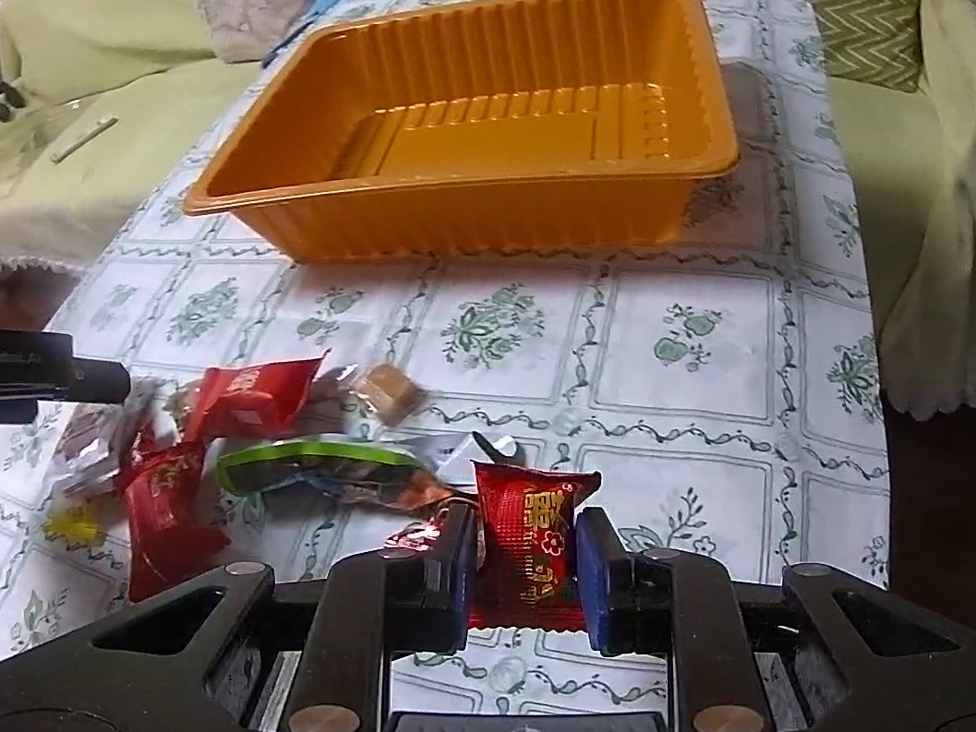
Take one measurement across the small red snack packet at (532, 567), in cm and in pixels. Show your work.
Physical size: about 3.2 cm
Endpoints: (529, 625), (538, 470)
Size in the image = sqrt((538 - 529)^2 + (625 - 470)^2) = 155 px
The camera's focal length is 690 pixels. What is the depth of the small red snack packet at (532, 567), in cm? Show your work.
Depth = focal length * physical size / size in the image = 690 * 3.2 / 155 = 14.2 cm
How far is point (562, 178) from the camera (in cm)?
27.9
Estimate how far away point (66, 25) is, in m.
1.644
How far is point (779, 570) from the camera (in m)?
0.222
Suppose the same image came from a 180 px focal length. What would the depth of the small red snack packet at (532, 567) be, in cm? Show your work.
Depth = focal length * physical size / size in the image = 180 * 3.2 / 155 = 3.7 cm
